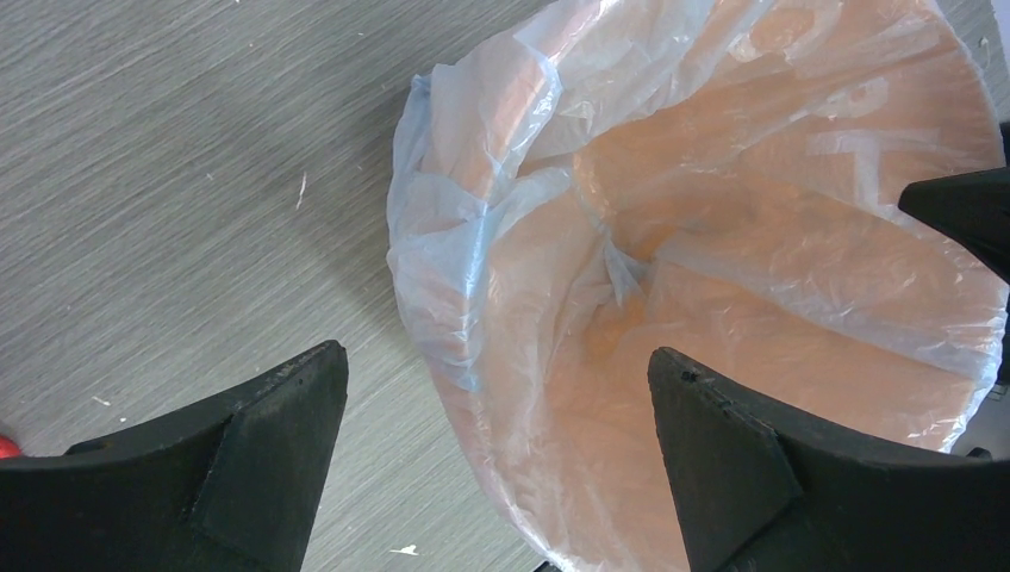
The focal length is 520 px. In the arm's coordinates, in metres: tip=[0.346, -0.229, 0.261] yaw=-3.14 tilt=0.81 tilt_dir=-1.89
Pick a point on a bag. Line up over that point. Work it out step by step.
Bag: at (661, 155)
Where the gripper would land: (476, 336)
Gap right in the picture ~ 0.163 m
Gap up in the picture ~ 0.084 m
Picture right, in the arm's axes = (cos(yaw), sin(yaw)) = (cos(-3.14), sin(-3.14)) = (-1.000, -0.002)
Picture up, in the arm's axes = (-sin(yaw), cos(yaw)) = (0.002, -1.000)
Move = gap right * picture right + gap up * picture up = 0.163 * (-1.000, -0.002) + 0.084 * (0.002, -1.000) = (-0.163, -0.084) m
Goal = tip + move = (0.346, -0.229) + (-0.163, -0.084) = (0.183, -0.313) m
Length of the move = sqrt((-0.163)**2 + (-0.084)**2) = 0.183 m
Lined up before the move (within 0.02 m)? 0.183 >= 0.02, so no
